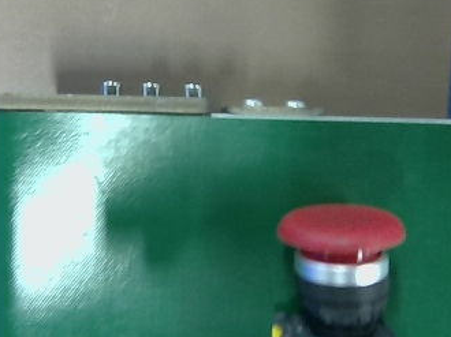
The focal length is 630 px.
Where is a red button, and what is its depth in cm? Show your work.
Position in the image: (332, 232)
Edge pixels: (278, 233), (405, 233)
Apparent size = 405 - 278 = 127 px
Actual size: about 4.4 cm
Depth = focal length * actual size / apparent size = 630 * 4.4 / 127 = 21.8 cm
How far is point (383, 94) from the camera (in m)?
0.285
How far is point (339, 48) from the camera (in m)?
0.284
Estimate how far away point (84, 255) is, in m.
0.223
